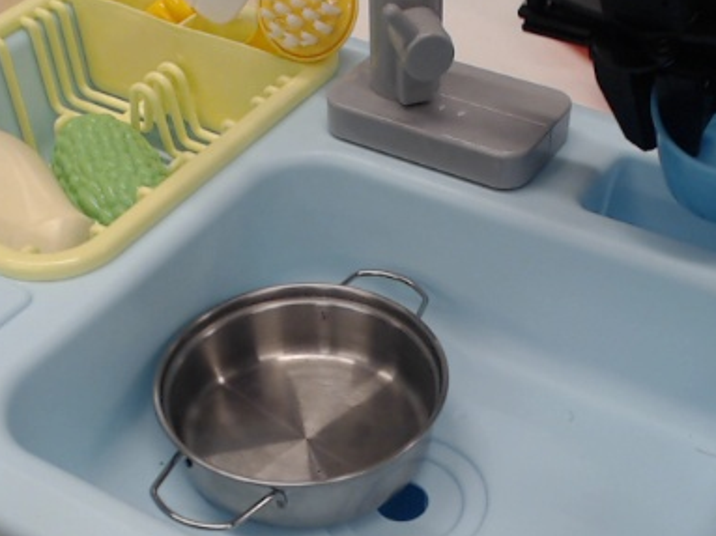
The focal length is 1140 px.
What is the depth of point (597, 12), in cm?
34.0
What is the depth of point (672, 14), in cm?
32.2
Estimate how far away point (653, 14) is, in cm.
32.6
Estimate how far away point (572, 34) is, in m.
0.367
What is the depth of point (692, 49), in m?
0.346
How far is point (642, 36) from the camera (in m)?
0.334
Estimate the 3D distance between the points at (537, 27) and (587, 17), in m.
0.018
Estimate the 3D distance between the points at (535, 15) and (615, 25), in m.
0.039
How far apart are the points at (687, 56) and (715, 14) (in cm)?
2.1
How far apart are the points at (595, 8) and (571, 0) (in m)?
0.009
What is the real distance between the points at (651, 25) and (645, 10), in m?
0.006
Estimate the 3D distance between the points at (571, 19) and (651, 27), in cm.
4.0
